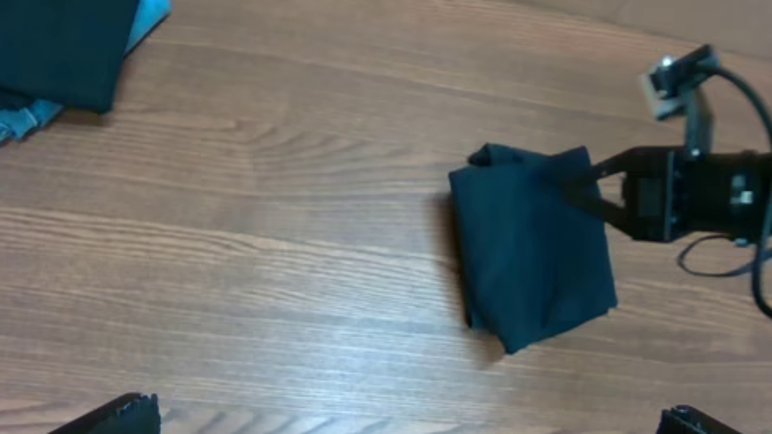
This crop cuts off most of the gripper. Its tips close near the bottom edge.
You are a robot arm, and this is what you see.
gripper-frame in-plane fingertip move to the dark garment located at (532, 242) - Right 120 millimetres, then down 160 millimetres.
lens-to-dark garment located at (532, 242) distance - 519 millimetres.
